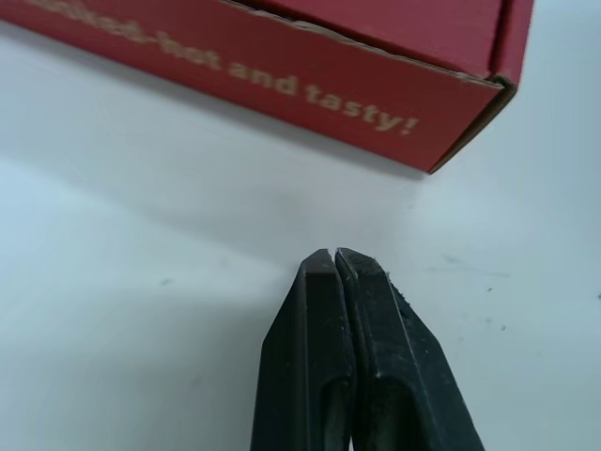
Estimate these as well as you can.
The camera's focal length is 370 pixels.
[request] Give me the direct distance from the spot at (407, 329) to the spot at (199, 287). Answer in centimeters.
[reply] 5.8 centimeters
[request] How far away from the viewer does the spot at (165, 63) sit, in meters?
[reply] 0.111 meters
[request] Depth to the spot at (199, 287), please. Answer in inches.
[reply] 3.9 inches
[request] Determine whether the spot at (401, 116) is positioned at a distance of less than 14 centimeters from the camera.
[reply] yes
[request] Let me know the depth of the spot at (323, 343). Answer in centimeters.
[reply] 6.1 centimeters
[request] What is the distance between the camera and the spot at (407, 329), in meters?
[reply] 0.064 meters
